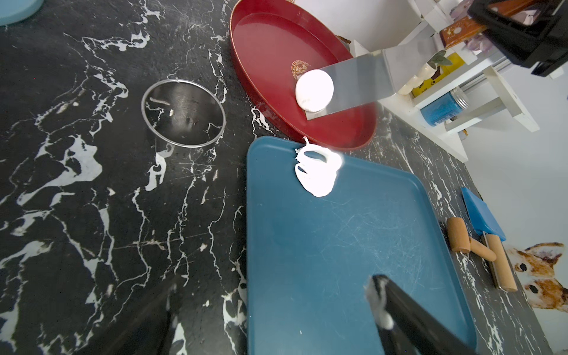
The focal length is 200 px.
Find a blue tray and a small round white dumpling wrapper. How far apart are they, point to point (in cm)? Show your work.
Blue tray: pixel (320, 243), depth ≈ 24.0 cm
Small round white dumpling wrapper: pixel (314, 85), depth ≈ 31.4 cm
Gap across the image ≈ 20.9 cm
Depth gap = 31.4 - 24.0 = 7.4 cm
Total distance = √(gap across the image² + depth gap²) = √(20.9² + 7.4²) = 22.2 cm
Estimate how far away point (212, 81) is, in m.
0.257
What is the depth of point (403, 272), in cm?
29.0
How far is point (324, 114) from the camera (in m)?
0.317
